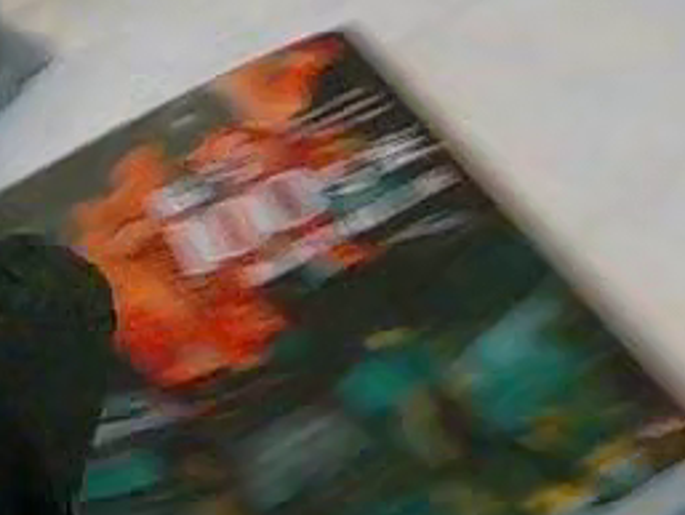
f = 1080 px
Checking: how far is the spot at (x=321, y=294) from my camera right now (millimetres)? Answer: 271 millimetres
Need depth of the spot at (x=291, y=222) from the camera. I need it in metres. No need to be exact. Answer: 0.29 metres
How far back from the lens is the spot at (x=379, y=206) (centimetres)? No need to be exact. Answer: 29 centimetres
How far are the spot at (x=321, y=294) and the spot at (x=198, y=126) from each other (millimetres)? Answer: 86 millimetres
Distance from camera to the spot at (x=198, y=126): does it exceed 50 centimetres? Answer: no
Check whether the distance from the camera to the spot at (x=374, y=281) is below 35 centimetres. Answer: yes
